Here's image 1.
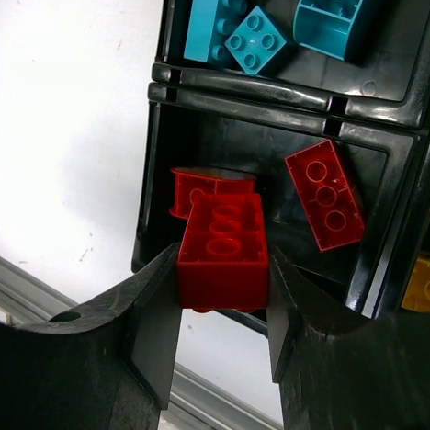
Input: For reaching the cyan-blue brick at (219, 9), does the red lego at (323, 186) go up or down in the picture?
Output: up
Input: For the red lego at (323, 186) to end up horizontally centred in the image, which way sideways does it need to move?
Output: left
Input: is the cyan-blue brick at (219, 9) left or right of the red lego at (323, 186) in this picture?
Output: left
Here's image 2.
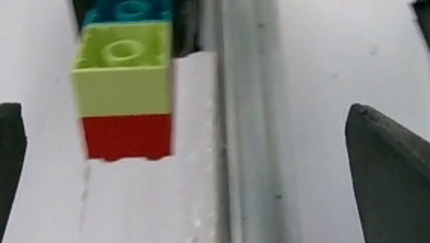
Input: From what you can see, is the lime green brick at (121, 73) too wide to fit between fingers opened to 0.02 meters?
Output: Yes
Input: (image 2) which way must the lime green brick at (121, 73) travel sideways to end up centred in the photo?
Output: right
